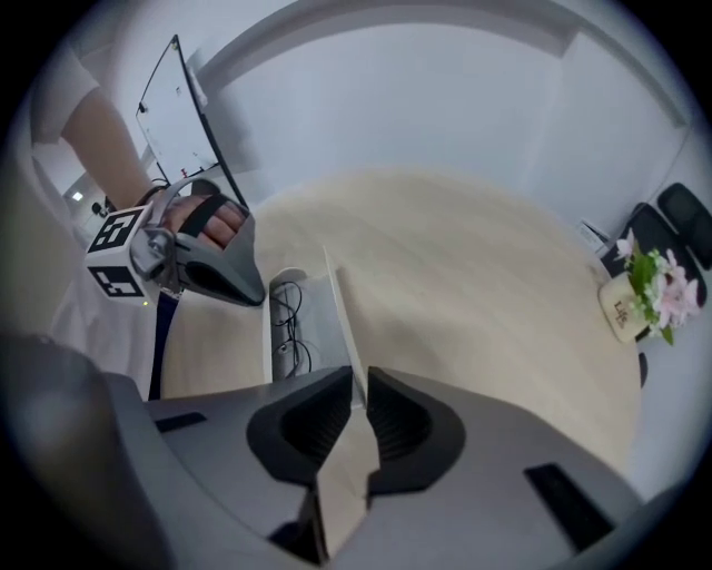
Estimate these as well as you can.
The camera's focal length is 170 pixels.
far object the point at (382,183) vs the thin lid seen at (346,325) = The point at (382,183).
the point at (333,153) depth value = 0.75 m.
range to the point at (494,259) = 0.23 m.
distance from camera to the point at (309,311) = 0.20 m.
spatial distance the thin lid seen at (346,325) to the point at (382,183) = 0.40 m.
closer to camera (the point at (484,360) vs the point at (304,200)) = The point at (484,360).
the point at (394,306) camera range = 0.20 m.
